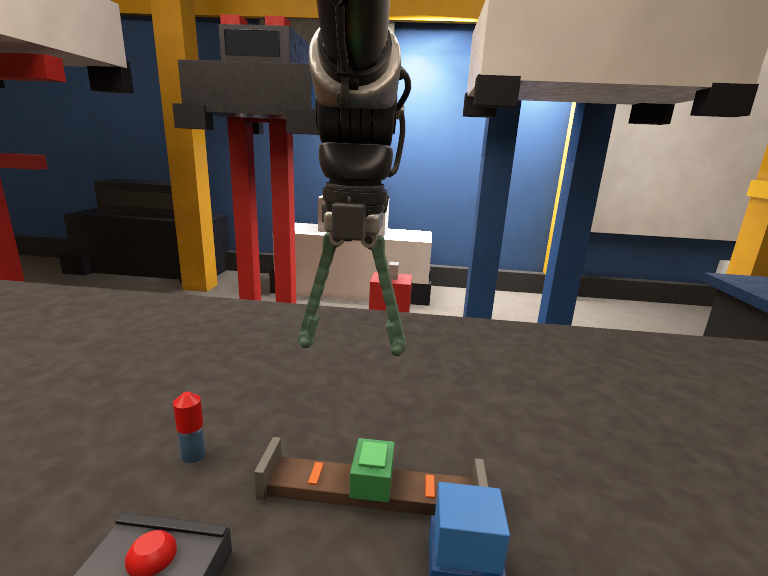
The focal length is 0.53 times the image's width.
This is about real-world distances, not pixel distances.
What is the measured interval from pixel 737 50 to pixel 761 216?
2.058 meters

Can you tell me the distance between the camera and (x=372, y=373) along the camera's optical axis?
44.33 inches

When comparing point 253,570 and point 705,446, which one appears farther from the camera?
point 705,446

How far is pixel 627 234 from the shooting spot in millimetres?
4367

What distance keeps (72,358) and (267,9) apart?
4.006m

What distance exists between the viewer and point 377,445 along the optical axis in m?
0.729

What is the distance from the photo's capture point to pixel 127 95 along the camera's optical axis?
14.540 ft

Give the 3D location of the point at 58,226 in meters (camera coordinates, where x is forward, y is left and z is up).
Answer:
(4.985, 3.873, 0.732)

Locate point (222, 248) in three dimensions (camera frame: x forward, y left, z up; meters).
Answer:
(4.687, 1.806, 0.442)

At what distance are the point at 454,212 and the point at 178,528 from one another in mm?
4181

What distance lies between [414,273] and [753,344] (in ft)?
8.936

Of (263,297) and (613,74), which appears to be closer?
(613,74)

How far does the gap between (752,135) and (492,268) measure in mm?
3153

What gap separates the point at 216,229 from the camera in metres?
4.517

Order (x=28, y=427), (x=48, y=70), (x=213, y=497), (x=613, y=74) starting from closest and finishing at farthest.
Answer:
(x=213, y=497) < (x=28, y=427) < (x=613, y=74) < (x=48, y=70)

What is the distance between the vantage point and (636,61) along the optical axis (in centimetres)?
170.6

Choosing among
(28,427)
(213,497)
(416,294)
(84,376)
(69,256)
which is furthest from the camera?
(69,256)

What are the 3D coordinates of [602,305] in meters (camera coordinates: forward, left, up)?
(4.281, -2.232, -0.179)

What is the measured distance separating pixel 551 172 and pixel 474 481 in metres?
4.131

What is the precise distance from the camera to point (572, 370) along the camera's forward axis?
3.915 ft

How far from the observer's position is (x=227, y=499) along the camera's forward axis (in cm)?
70.9

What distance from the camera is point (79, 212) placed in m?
4.457

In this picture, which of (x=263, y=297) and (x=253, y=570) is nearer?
(x=253, y=570)
